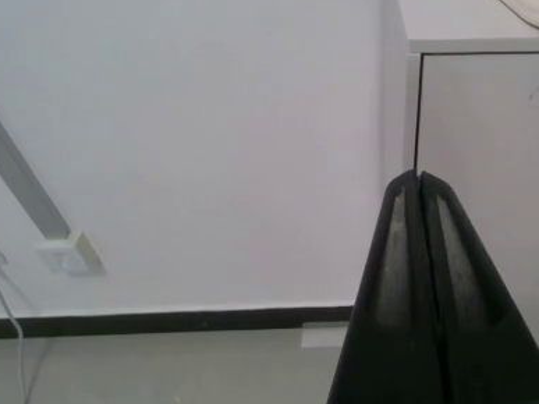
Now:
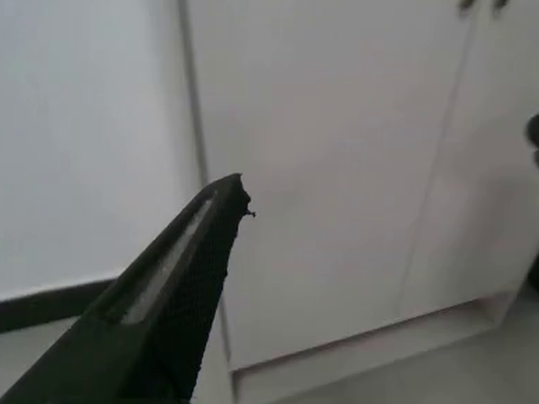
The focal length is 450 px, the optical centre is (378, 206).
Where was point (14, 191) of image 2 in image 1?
[280, 234]
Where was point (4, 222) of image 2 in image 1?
[269, 252]
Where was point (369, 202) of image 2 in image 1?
out of view
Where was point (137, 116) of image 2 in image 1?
[372, 196]
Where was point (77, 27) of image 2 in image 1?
[346, 135]
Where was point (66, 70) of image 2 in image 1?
[332, 162]
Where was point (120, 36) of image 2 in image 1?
[374, 143]
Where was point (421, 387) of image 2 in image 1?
out of view
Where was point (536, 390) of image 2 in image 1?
out of view
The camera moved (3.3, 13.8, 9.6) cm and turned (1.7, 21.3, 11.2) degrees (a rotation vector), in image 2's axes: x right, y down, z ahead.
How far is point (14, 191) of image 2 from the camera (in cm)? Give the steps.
In image 1: (280, 234)
Lens distortion: small
Corrected for the turn = (280, 234) rotated by (-1.7, -21.3, -11.2) degrees = (91, 293)
Disparity in y = 293 - 191 = 102 px
Pixels from centre = 293 - 206 = 87 px
Depth = (focal length * move down - pixels from centre * move ahead) / disparity = (450 * 13.8 - 87 * 9.6) / 102 = (6210 - 835.2) / 102 = 5374.8 / 102 = 52.7 cm
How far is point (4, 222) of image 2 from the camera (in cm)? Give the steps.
In image 1: (269, 252)
Lens distortion: small
Corrected for the turn = (269, 252) rotated by (-1.7, -21.3, -11.2) degrees = (80, 318)
Disparity in y = 318 - 222 = 96 px
Pixels from centre = 318 - 206 = 112 px
Depth = (focal length * move down - pixels from centre * move ahead) / disparity = (450 * 13.8 - 112 * 9.6) / 96 = (6210 - 1075.2) / 96 = 5134.8 / 96 = 53.5 cm
